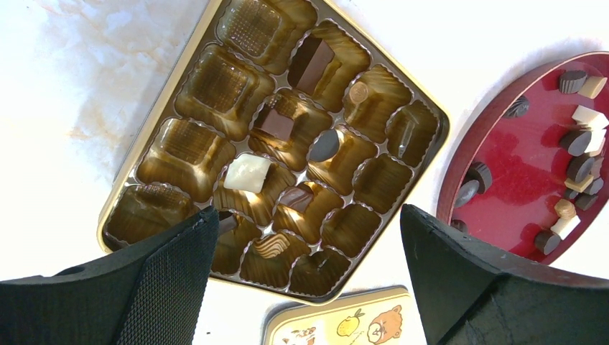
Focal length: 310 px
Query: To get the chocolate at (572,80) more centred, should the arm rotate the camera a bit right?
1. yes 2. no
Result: 1. yes
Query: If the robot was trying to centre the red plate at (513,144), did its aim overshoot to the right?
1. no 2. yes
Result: 1. no
